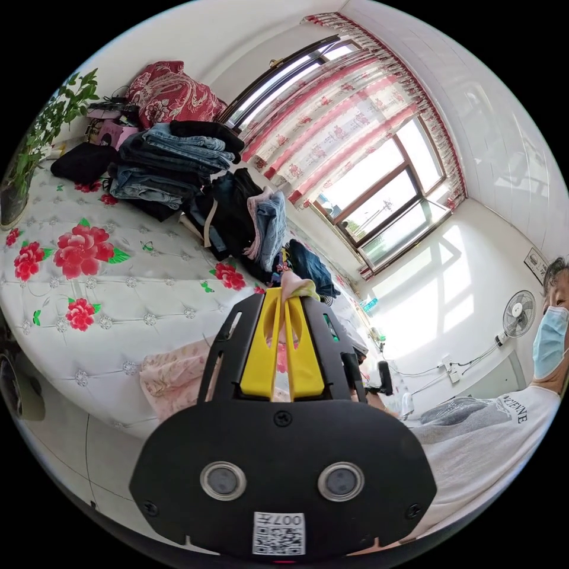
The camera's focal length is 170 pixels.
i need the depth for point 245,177 Approx. 56.9 cm.
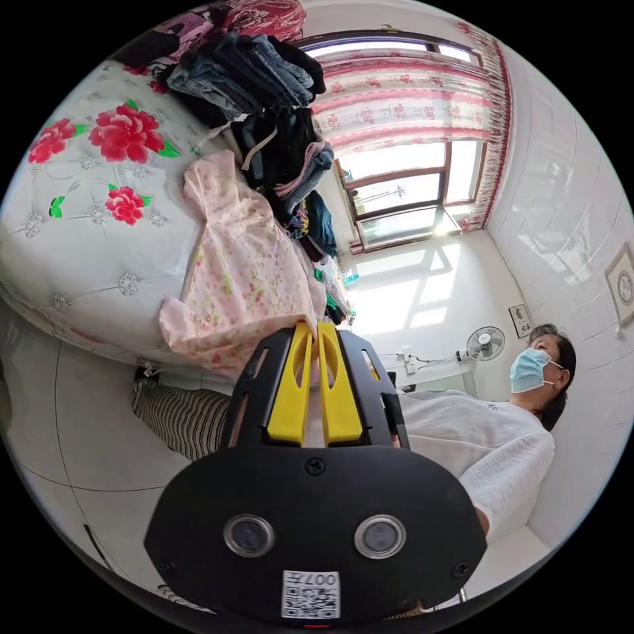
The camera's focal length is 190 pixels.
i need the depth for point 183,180 Approx. 26.1 cm.
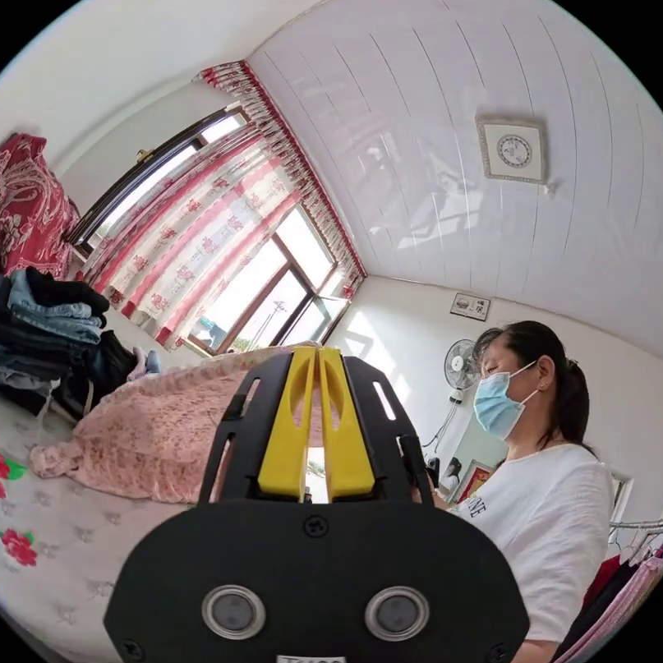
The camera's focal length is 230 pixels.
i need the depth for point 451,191 Approx. 167.2 cm.
